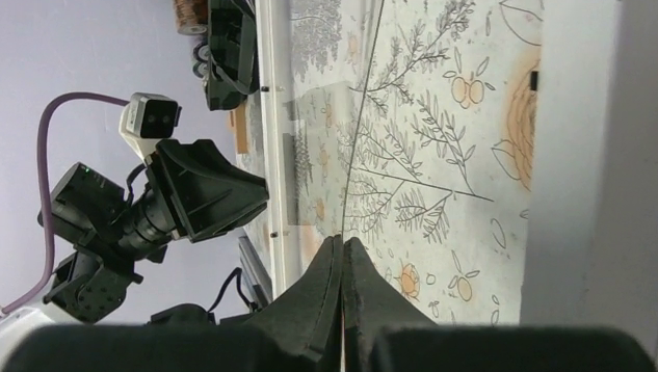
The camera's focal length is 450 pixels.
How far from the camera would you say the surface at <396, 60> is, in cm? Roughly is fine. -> That's 21 cm.
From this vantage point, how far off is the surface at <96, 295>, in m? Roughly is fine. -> That's 0.47 m.
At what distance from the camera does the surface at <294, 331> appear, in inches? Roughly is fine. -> 3 in or so.
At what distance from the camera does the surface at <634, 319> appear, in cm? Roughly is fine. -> Depth: 9 cm.
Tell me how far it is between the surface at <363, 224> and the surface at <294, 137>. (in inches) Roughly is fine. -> Just about 6 in.
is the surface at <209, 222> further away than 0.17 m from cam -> yes
